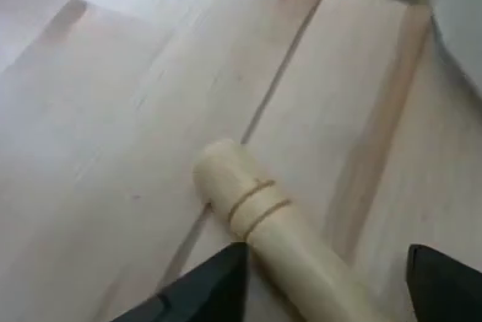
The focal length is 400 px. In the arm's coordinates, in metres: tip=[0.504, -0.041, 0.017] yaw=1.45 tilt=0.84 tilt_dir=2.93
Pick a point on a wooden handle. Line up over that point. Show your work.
Wooden handle: pixel (290, 262)
Where the gripper would land: (329, 261)
Error right in the image ~ -0.011 m
Error up in the image ~ -0.002 m
Image right, in the arm's axes = (cos(yaw), sin(yaw)) = (cos(1.45), sin(1.45)) = (0.121, 0.993)
Image up, in the arm's axes = (-sin(yaw), cos(yaw)) = (-0.993, 0.121)
Move = error right * image right + error up * image up = -0.011 * (0.121, 0.993) + (-0.002) * (-0.993, 0.121) = (0.001, -0.011) m
Goal = tip + move = (0.504, -0.041) + (0.001, -0.011) = (0.505, -0.052) m
Distance to move = sqrt(0.001**2 + (-0.011)**2) = 0.011 m
Lined up before moving (within 0.02 m)? 0.011 < 0.02, so yes
